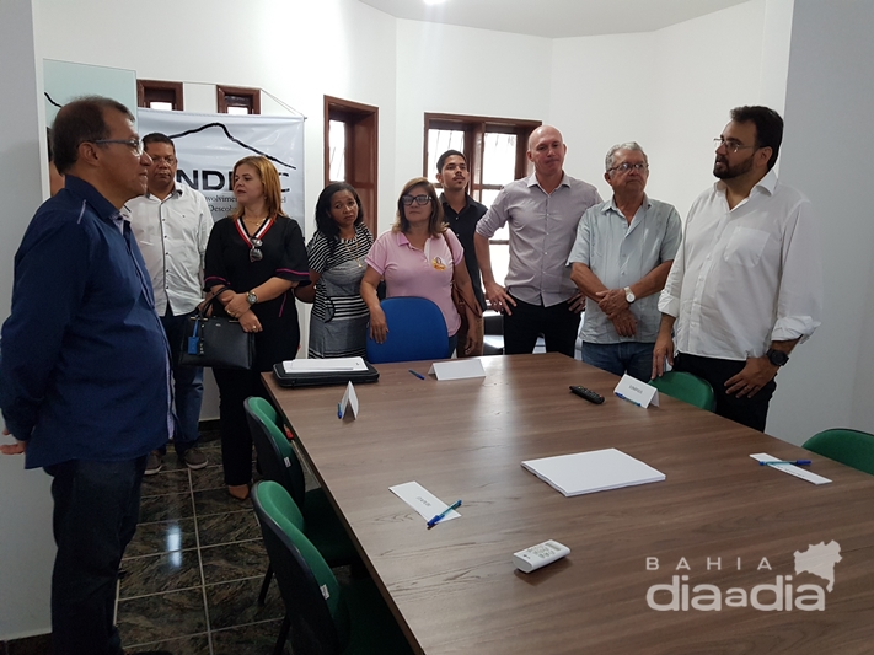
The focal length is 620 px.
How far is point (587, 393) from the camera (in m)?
2.184
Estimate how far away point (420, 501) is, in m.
1.379
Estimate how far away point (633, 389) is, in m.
2.160
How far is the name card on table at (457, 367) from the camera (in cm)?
249.2
